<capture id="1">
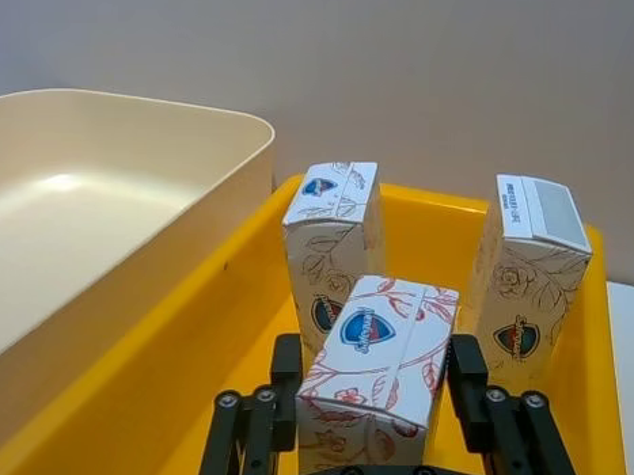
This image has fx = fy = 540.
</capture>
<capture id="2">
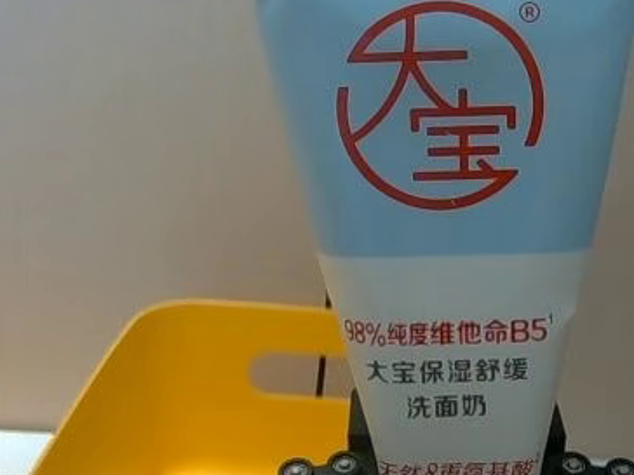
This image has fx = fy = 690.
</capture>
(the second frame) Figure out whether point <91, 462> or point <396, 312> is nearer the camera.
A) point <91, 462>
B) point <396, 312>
B) point <396, 312>

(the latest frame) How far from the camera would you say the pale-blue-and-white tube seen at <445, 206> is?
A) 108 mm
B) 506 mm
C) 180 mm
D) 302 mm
A) 108 mm

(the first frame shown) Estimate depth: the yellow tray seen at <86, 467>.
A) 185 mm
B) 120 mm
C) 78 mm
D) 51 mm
A) 185 mm

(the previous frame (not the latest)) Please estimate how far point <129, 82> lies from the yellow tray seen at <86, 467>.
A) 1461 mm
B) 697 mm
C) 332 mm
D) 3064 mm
C) 332 mm

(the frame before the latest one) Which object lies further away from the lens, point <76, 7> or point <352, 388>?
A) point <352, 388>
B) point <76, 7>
B) point <76, 7>

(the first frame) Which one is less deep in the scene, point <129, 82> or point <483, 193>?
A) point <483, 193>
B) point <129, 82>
A) point <483, 193>

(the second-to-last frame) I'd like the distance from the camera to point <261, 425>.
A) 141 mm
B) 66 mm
A) 141 mm

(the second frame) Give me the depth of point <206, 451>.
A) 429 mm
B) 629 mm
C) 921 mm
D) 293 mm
A) 429 mm

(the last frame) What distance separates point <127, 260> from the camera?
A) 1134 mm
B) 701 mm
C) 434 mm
C) 434 mm

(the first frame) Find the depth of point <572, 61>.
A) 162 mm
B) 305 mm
B) 305 mm

